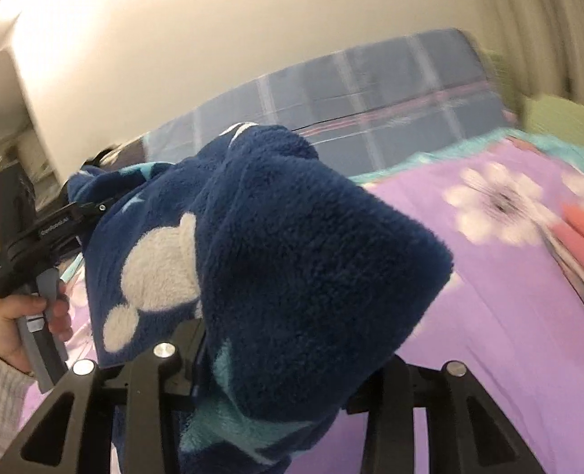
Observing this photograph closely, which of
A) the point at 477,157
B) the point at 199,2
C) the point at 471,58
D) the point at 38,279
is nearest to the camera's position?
the point at 38,279

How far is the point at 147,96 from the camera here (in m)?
1.105

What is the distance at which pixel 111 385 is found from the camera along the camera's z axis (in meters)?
0.060

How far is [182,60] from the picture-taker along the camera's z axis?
1009 mm

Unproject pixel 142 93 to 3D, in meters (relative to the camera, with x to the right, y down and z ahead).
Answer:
(-0.731, -0.716, 1.097)

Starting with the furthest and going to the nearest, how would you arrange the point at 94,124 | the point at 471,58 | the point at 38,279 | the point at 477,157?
1. the point at 94,124
2. the point at 471,58
3. the point at 477,157
4. the point at 38,279

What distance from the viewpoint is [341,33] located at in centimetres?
90.2

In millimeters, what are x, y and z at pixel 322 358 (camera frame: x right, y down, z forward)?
(8, 29, 61)

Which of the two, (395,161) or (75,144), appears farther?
(75,144)

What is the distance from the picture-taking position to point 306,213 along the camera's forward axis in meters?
0.065

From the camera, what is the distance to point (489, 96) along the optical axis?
0.706 meters

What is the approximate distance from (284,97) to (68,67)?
4.642 ft

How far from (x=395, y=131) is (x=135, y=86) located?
1.226 metres

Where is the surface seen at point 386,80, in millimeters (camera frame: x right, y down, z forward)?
(346, -545, 828)

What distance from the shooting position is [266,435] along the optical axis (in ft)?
0.226

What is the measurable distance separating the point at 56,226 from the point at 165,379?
0.737ft

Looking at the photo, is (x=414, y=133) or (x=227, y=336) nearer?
(x=227, y=336)

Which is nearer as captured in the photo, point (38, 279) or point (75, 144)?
point (38, 279)

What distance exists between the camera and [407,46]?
793mm

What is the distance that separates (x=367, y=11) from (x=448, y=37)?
13.92 inches

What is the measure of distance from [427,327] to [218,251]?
272 millimetres

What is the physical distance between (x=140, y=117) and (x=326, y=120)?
95.4 cm

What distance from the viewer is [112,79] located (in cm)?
106.4
